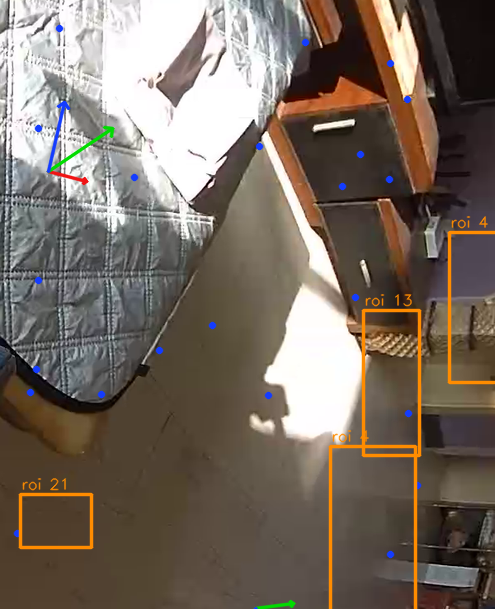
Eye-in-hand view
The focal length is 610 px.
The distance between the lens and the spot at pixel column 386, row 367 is 2.59 m.
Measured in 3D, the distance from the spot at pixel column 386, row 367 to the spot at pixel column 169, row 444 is 1.52 m.
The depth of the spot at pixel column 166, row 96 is 0.49 m.
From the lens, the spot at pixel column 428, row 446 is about 3.45 m away.
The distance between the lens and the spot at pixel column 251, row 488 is 1.61 m.
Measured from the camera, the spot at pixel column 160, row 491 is 1.26 m away.
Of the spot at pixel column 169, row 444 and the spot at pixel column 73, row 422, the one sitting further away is the spot at pixel column 169, row 444.
